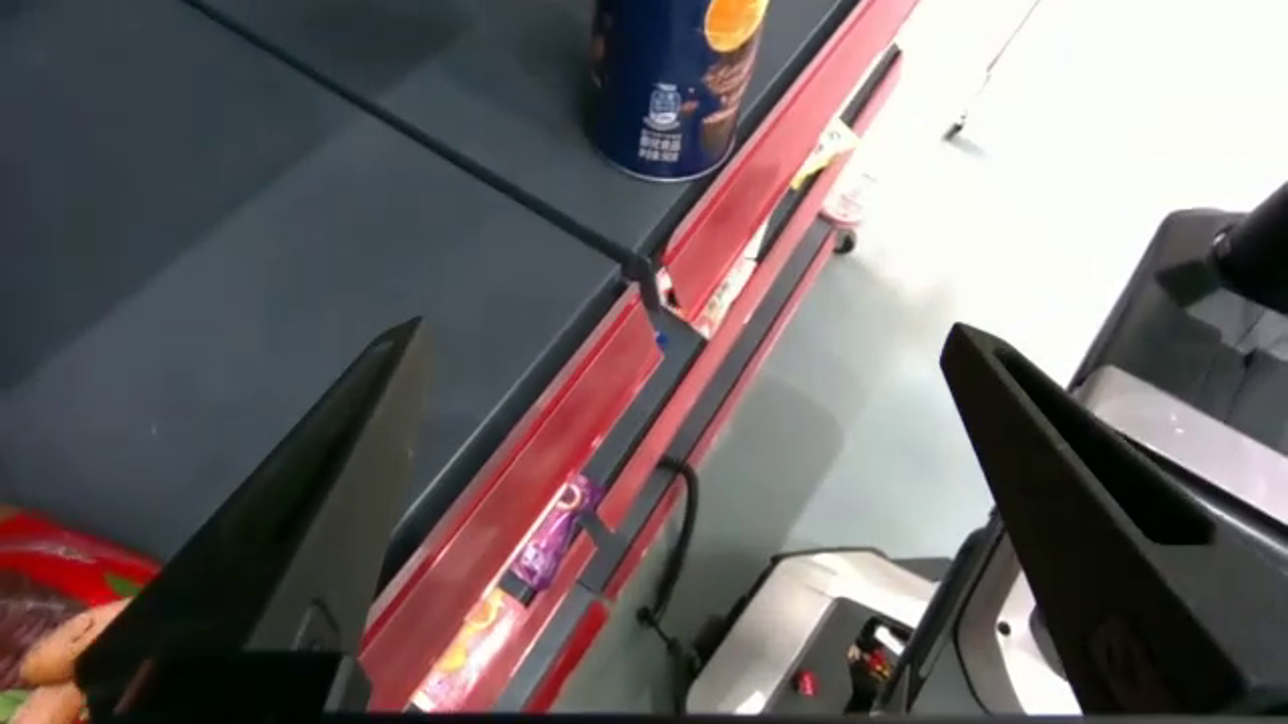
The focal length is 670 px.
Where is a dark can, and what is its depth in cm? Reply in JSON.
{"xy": [673, 47], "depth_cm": 23.7}
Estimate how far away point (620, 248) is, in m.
0.271
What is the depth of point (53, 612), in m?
0.154
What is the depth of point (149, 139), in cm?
27.2
